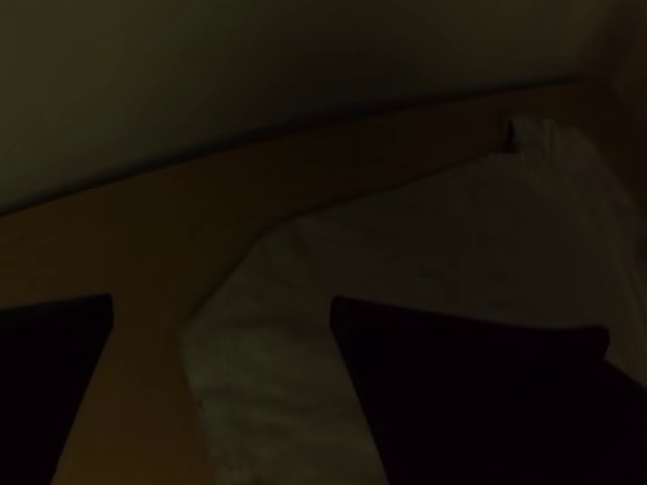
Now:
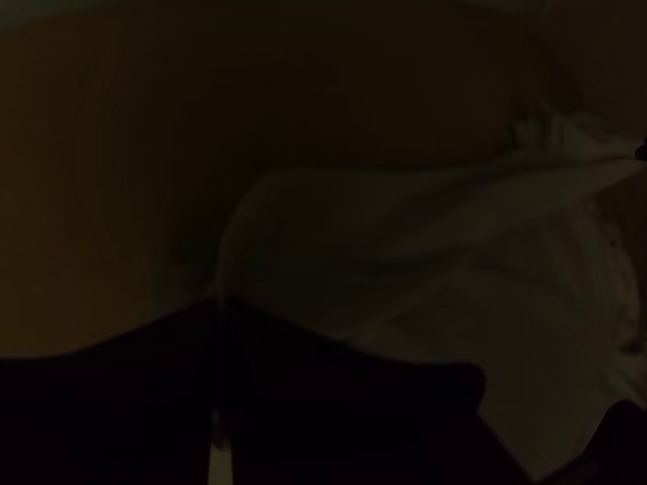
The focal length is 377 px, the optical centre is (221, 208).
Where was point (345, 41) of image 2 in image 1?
[445, 177]
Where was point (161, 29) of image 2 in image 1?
[255, 185]
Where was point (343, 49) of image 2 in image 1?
[443, 190]
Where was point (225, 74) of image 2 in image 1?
[325, 246]
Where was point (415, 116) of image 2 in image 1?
[510, 266]
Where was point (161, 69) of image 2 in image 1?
[259, 244]
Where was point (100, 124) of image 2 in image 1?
[200, 315]
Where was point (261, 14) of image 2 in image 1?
[358, 152]
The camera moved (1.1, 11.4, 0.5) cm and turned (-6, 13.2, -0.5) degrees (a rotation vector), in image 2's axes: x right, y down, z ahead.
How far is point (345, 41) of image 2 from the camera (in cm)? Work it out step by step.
In image 1: (445, 177)
Lens distortion: too large to triangulate
Depth ≈ 36.1 cm
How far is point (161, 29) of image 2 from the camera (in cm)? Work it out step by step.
In image 1: (255, 185)
Lens distortion: too large to triangulate
Depth ≈ 32.6 cm
